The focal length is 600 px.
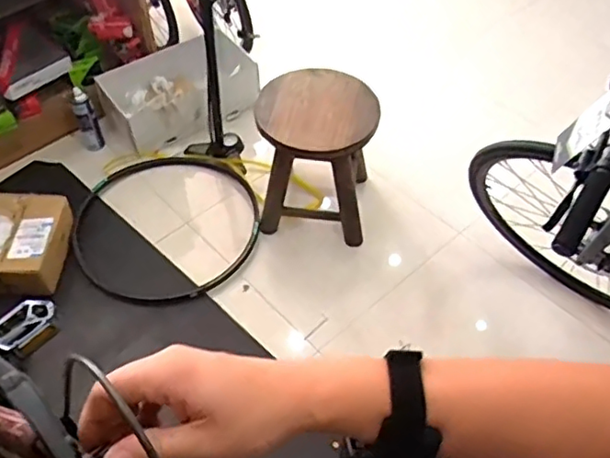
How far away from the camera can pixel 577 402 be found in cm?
35.6

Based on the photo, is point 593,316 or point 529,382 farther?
point 593,316

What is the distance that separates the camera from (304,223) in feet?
6.333

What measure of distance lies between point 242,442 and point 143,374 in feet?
0.232

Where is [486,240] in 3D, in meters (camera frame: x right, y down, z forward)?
(0.568, 0.036, 1.909)

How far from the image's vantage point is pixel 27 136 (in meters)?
2.058

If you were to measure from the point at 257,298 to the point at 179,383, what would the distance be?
139.9cm

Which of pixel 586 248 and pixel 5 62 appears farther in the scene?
pixel 5 62

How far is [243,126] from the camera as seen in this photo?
7.288 feet

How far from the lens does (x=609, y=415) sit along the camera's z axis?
1.146 ft

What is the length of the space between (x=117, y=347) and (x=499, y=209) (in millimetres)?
1157

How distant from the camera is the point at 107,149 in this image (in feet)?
7.101

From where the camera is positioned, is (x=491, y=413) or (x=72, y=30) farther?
(x=72, y=30)

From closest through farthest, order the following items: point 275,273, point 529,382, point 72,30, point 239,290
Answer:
point 529,382 < point 239,290 < point 275,273 < point 72,30

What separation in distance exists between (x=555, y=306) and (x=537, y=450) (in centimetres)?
158.2

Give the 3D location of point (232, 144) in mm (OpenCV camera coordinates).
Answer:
(-258, -300, 2153)

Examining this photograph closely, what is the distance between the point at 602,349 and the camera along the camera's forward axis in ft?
5.741

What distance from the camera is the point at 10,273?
5.653ft

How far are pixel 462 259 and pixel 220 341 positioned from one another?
78.9cm

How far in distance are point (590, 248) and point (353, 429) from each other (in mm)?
1227

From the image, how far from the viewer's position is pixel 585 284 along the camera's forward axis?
5.876 feet

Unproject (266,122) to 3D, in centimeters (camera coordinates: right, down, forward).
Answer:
(-10.6, -29.4, 167.5)

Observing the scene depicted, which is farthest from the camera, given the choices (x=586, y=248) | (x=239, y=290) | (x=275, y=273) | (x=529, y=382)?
(x=275, y=273)
